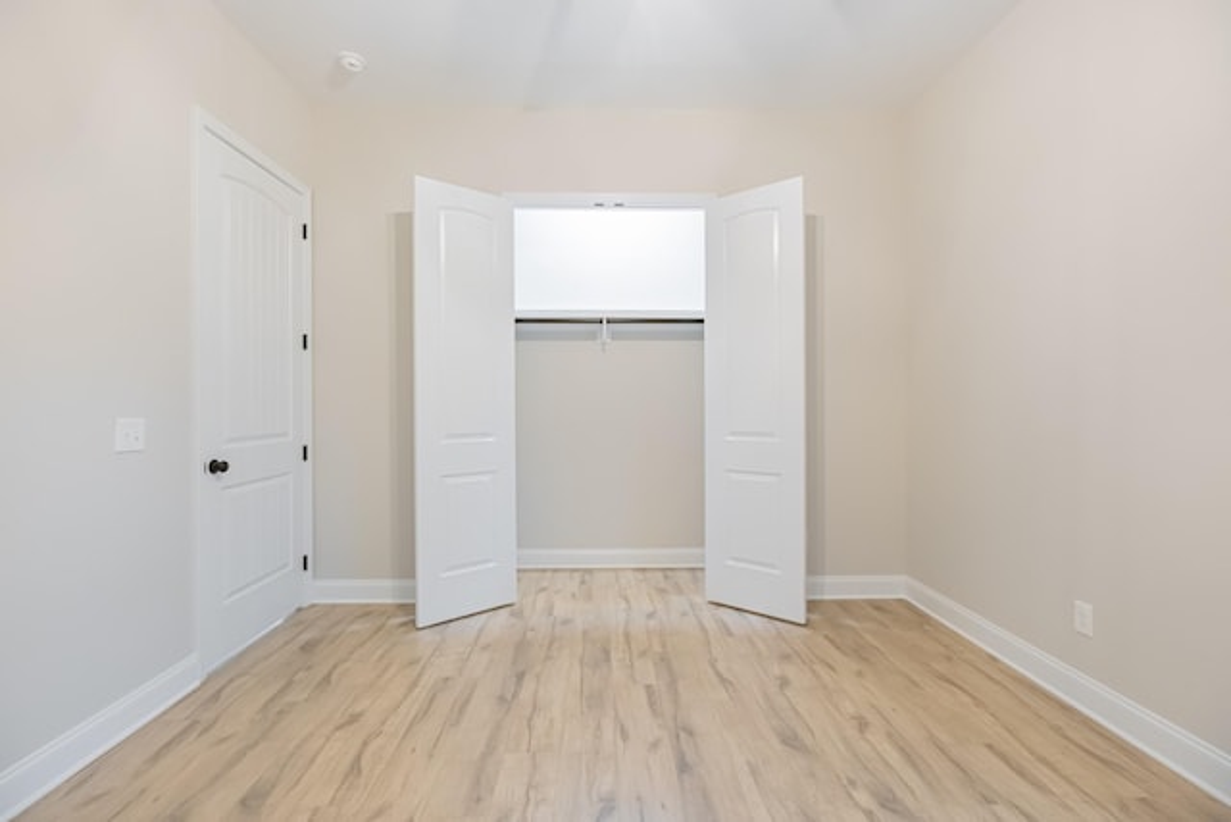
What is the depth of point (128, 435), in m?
2.203
